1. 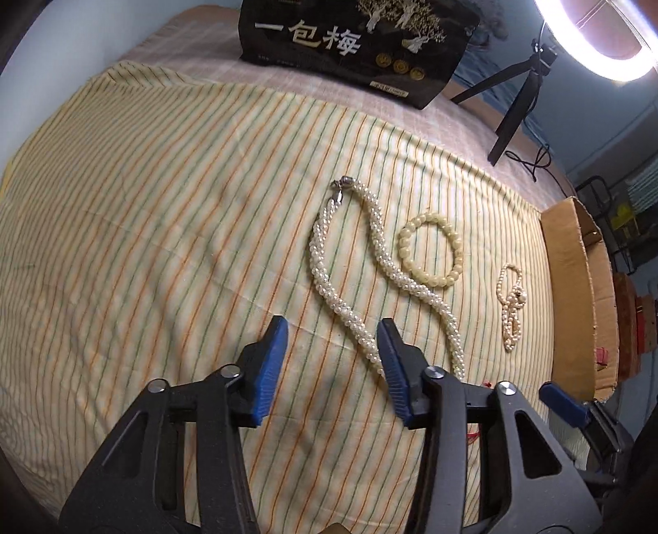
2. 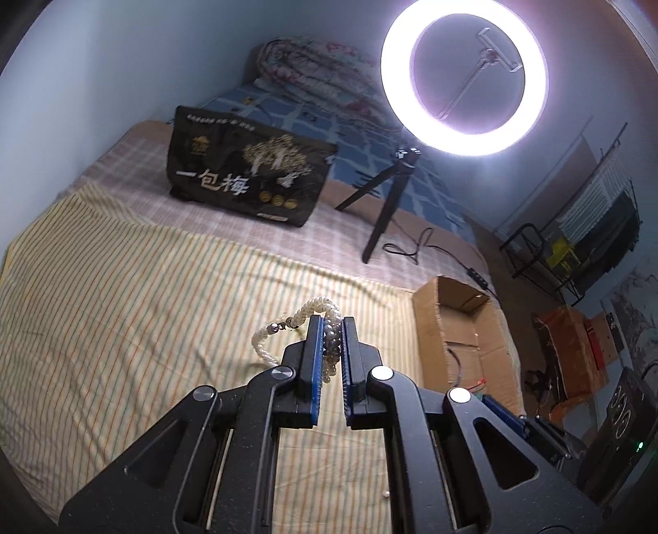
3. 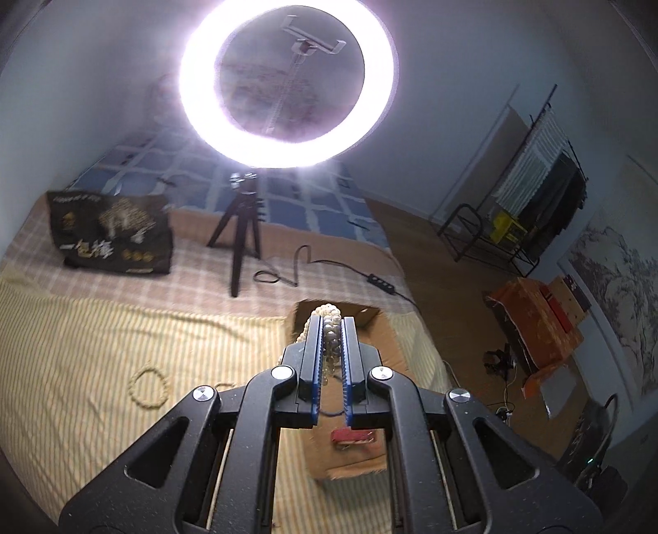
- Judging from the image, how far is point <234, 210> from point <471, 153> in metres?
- Somewhere around 2.045 m.
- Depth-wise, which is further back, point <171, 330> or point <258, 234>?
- Point <258, 234> is more distant.
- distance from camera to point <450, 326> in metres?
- Roughly 1.151 m from the viewpoint.
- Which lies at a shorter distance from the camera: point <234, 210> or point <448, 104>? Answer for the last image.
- Point <234, 210> is closest.
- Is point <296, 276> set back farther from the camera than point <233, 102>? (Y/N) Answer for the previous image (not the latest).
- N.
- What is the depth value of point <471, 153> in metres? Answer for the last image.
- Depth: 1.727 m.
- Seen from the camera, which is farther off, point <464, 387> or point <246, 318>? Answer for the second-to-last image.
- I'd go with point <464, 387>.
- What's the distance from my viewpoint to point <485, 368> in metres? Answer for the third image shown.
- The depth is 1.013 m.
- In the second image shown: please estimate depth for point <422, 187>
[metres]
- Its depth is about 0.839 m.
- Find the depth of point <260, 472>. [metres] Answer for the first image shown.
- Close to 0.099 m.
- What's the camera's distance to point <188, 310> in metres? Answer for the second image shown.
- Around 0.244 m.
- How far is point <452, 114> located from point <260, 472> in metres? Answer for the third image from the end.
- Roughly 0.423 m.
